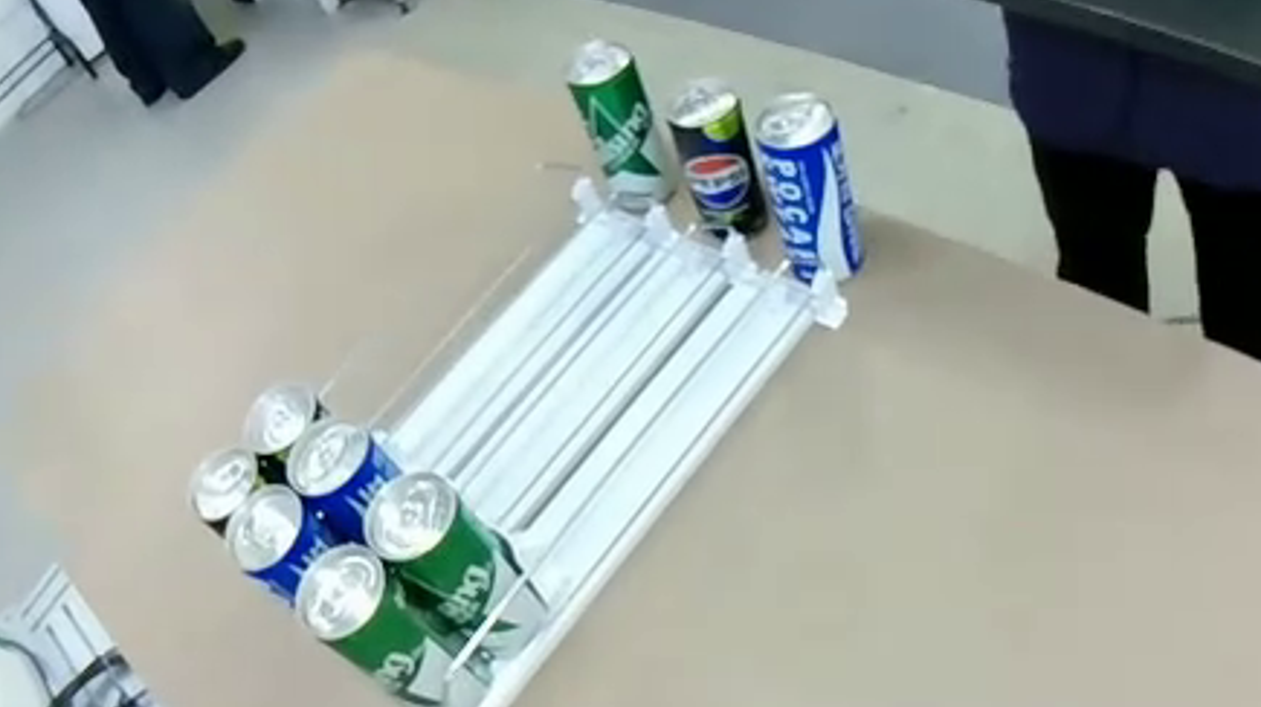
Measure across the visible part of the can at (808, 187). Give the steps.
Physical size ≈ 5.0 cm
Opposite edges: (772, 197), (848, 177)
Size in the image = √((848 − 772)² + (197 − 177)²) = 79 px
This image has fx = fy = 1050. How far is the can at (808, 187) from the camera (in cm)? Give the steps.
Depth = focal length × physical size / size in the image = 1050 × 5.0 / 79 = 66.5 cm
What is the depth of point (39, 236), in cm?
269.1
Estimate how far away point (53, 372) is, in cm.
88.9
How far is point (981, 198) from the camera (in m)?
1.93
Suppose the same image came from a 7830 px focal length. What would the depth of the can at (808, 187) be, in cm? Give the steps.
Depth = focal length × physical size / size in the image = 7830 × 5.0 / 79 = 495.6 cm
